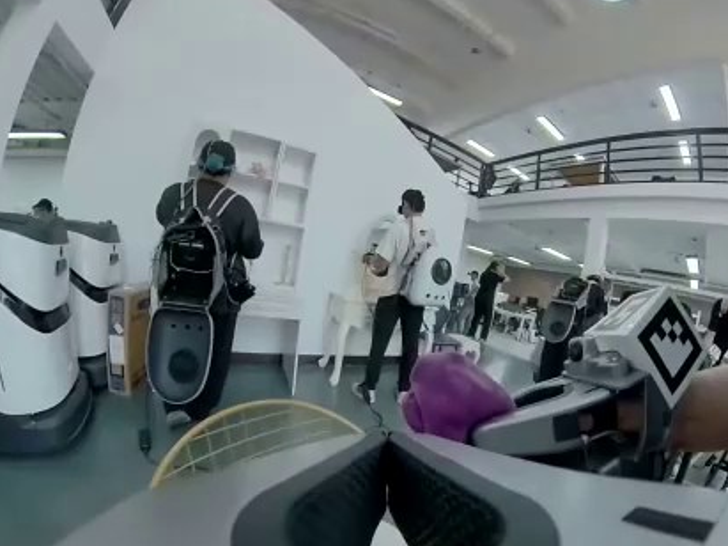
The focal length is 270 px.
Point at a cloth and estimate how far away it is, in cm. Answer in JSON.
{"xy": [452, 396], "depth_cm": 18.3}
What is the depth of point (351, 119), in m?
2.236
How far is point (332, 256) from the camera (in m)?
2.379
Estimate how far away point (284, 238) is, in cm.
215.1
